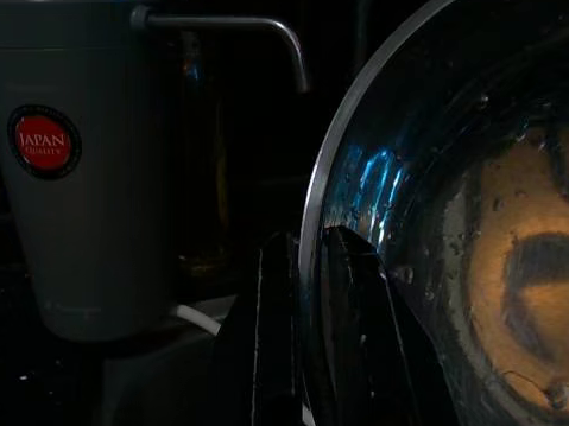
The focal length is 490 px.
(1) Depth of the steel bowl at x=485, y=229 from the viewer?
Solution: Maybe 14.4 cm.
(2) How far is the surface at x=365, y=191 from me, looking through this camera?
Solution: The camera is 13.3 cm from the surface at x=365, y=191.
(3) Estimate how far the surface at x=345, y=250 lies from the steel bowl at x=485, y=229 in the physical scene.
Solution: My estimate is 7.1 cm.
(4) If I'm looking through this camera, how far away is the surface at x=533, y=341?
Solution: It's 14.0 cm away.
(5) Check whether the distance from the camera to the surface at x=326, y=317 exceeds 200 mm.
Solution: no
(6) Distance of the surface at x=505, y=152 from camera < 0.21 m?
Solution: yes
